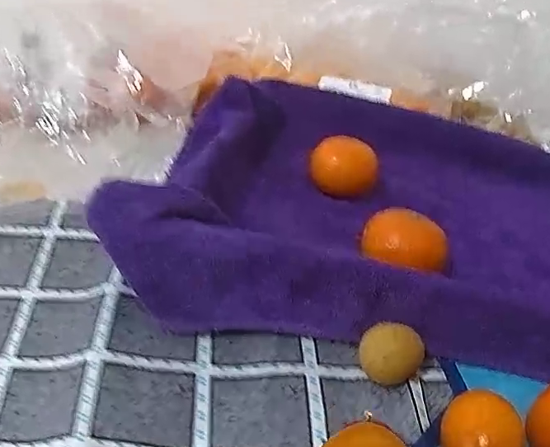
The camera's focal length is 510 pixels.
I'd like the distance from the camera to pixel (154,201). Give it in cm. Return JSON.

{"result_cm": 19.9}

What is the distance between the small green-brown fruit at (391,355) and pixel (154,201), measured point to point in cm? Return JSON.

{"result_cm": 11.0}

Estimate how far from the lens the small green-brown fruit at (391,355) is. Give it in cm. Return JSON.

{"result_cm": 18.2}

Camera distance of pixel (491,272) in cm? Return JSON.

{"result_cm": 25.6}

From the camera, how far is pixel (32,347) in cm? Return JSON.

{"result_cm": 18.8}

What distance separates pixel (286,313) from the camera in cm? Return JSON.

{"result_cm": 19.9}

